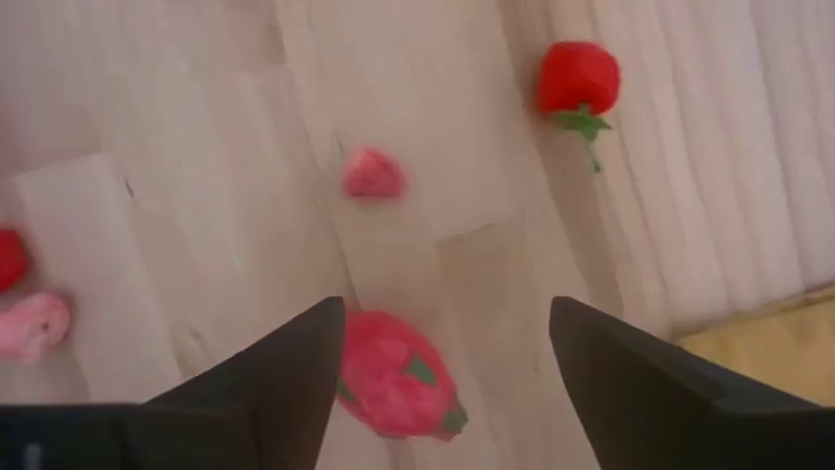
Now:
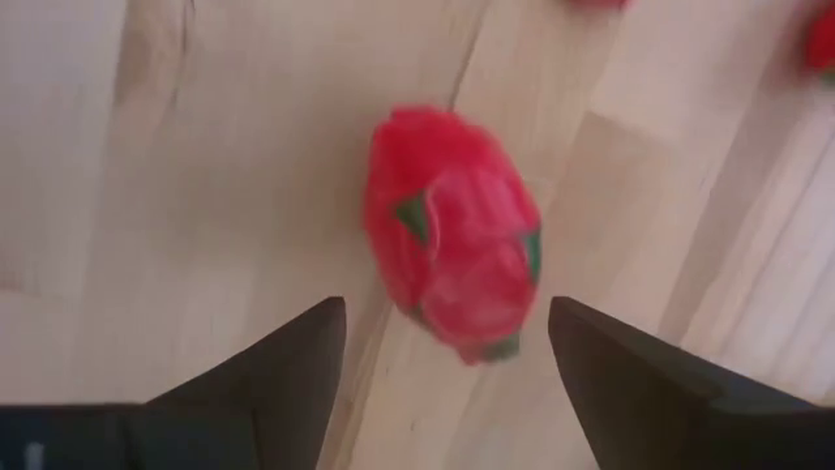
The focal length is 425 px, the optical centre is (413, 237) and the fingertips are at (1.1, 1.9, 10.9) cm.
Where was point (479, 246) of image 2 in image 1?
[383, 390]
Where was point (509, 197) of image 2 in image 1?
[399, 346]
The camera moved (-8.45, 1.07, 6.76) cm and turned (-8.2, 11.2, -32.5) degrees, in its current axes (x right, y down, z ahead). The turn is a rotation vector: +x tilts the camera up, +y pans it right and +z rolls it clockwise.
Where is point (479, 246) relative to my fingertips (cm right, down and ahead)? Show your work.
In image 1: (383, 390)
Lens distortion: small
With the camera's turn undone = (383, 390) rotated by (8.2, -11.2, 32.5) degrees = (241, 270)
Parallax in x = 241 − 479 = -238 px
Pixels from centre = 241 − 413 = -172 px
Depth = (focal length × move right − pixels from centre × move ahead) / parallax = (425 × (-8.45) − (-172) × 6.76) / (-238) = (-3591.25 − (-1162.72)) / (-238) = -2428.53 / (-238) = 10.2 cm
Right of the camera = (x − centre x) × depth / focal length = (479 − 413) × 10.2 / 425 = 1.6 cm
Down from the camera = (y − centre y) × depth / focal length = (246 − 237) × 10.2 / 425 = 0.2 cm
From the fingertips = (right, down, depth) − fingertips = (1.6, 0.2, 10.2) − (1.1, 1.9, 10.9) = (0.5, -1.7, -0.7) cm
If I closed now, would that point be between the fingertips? maybe
